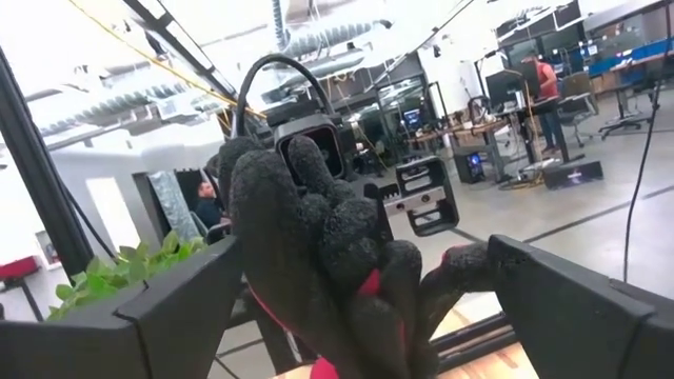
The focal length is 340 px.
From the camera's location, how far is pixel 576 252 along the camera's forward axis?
2.539 metres

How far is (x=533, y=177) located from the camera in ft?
14.758

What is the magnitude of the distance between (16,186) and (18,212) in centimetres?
36.1

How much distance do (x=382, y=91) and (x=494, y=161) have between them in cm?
209.1

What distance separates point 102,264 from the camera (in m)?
0.426

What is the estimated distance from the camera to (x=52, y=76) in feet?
12.573

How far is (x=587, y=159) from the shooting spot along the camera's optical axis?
434.5cm

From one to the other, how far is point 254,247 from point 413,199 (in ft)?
0.526

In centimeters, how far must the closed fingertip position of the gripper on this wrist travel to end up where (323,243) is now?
3.1

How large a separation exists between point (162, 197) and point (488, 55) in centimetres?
545.6

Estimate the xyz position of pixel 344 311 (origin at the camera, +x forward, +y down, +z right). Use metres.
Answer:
(0.139, 0.049, 0.005)

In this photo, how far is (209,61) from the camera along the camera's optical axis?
310.3 centimetres

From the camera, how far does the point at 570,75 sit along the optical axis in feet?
15.963

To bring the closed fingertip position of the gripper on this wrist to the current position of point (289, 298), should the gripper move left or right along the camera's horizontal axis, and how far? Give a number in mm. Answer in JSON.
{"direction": "left", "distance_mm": 28}

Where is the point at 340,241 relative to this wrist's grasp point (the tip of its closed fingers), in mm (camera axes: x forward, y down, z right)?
(27, 1, -8)

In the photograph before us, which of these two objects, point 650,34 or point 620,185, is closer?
point 620,185

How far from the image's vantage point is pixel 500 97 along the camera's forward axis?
463.4 centimetres

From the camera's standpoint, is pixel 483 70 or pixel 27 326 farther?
pixel 483 70

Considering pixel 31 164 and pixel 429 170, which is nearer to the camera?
pixel 429 170

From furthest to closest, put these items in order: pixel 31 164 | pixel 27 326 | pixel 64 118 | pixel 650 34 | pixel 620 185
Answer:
pixel 650 34 > pixel 64 118 > pixel 620 185 > pixel 31 164 > pixel 27 326

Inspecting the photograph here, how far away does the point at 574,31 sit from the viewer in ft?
16.439

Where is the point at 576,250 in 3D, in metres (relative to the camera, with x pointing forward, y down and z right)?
(2.571, 0.444, 1.851)

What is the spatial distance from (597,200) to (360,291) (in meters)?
4.059

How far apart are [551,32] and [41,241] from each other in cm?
818.9

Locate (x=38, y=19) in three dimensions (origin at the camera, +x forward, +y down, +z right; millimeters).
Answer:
(3106, -1583, -2708)

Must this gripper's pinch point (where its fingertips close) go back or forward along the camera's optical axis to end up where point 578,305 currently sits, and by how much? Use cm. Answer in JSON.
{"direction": "back", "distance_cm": 3.7}

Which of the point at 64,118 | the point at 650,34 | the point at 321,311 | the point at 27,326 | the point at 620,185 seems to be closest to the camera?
the point at 27,326
